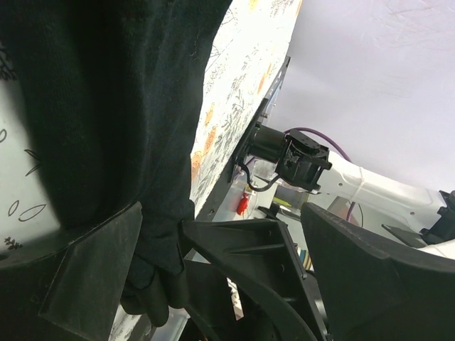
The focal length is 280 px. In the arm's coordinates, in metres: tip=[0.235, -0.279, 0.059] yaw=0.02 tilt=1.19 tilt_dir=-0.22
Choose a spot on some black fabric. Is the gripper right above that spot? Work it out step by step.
Black fabric: pixel (111, 70)
Going straight down, the gripper lands at: (167, 186)
Gap right in the image ≈ 0.002 m
Gap up in the image ≈ 0.080 m
Image right, in the arm's axes = (cos(yaw), sin(yaw)) = (cos(0.02), sin(0.02)) = (1.000, 0.020)
Image up, in the arm's axes = (-sin(yaw), cos(yaw)) = (-0.020, 1.000)
Move = gap right × image right + gap up × image up = 0.002 × (1.000, 0.020) + 0.080 × (-0.020, 1.000) = (0.000, 0.080) m
Goal = tip + move = (0.235, -0.279) + (0.000, 0.080) = (0.235, -0.199) m
Distance to move = √(0.000² + 0.080²) = 0.080 m
Lined up (within 0.02 m)? 0.080 ≥ 0.02, so no
